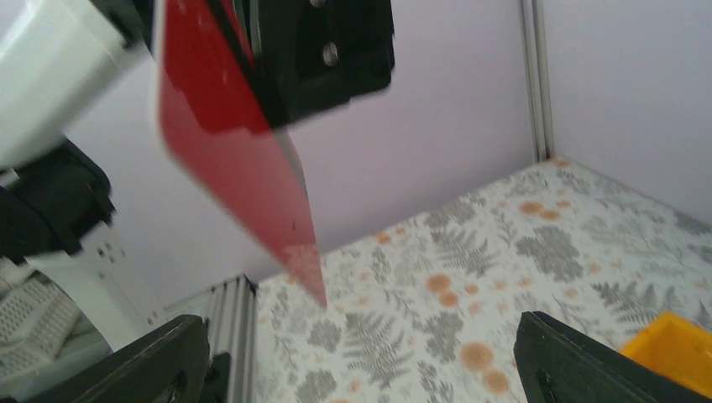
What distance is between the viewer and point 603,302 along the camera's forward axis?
47.2 cm

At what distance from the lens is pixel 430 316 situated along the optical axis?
54.6 cm

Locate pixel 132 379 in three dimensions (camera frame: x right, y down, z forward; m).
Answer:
(-0.043, 0.033, 0.067)

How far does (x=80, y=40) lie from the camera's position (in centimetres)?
22.5

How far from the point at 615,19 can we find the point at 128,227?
2.960 feet

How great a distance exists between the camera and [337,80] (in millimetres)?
146

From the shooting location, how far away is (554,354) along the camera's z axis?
0.08m

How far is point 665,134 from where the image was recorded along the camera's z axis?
0.52 metres

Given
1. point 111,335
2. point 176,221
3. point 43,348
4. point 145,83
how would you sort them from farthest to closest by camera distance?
point 43,348, point 176,221, point 145,83, point 111,335

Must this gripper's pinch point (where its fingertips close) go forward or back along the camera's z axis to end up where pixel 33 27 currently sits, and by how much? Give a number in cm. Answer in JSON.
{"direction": "forward", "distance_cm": 13.0}

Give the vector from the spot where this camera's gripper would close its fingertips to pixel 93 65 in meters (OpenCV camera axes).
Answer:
(-0.175, -0.125, 0.139)

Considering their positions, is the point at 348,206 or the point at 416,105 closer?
the point at 416,105

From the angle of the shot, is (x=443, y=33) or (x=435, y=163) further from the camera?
(x=435, y=163)

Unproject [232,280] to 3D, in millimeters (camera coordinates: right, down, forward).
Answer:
(-279, 168, 801)

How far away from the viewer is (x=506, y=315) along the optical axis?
504 millimetres

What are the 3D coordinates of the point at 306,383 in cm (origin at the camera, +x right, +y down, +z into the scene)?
(-7.4, 26.0, 52.3)

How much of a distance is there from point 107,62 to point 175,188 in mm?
490

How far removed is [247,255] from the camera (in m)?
0.78

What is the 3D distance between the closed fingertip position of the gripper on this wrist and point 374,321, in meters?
0.50

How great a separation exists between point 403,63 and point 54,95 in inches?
21.35

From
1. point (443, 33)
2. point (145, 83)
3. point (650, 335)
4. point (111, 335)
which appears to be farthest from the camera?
point (443, 33)

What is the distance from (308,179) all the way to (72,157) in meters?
0.42

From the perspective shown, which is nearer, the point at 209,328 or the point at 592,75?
the point at 592,75

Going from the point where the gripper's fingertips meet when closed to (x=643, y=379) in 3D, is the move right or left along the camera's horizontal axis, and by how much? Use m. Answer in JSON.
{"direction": "right", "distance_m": 0.045}

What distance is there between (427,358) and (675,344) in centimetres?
26.8

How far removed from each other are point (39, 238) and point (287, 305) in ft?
1.40

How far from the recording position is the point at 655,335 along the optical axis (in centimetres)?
34.6
